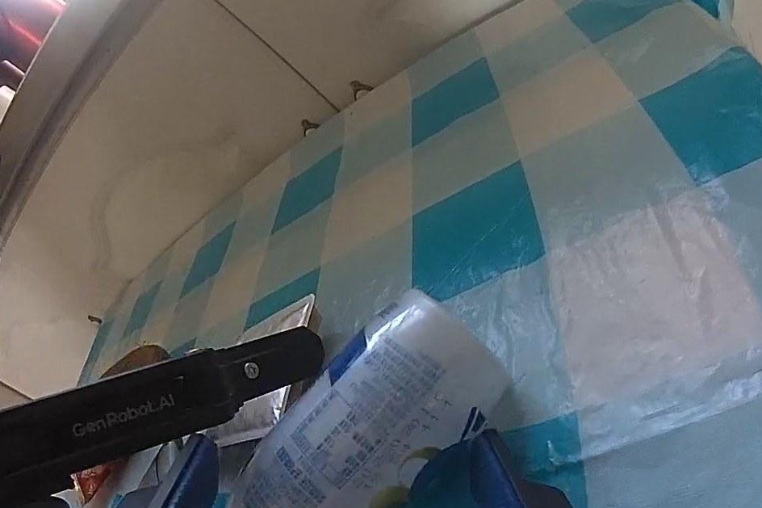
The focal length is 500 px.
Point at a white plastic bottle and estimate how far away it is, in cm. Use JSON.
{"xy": [411, 387], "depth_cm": 11.0}
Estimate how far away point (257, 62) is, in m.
0.336
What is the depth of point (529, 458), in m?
0.121
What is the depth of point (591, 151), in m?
0.162
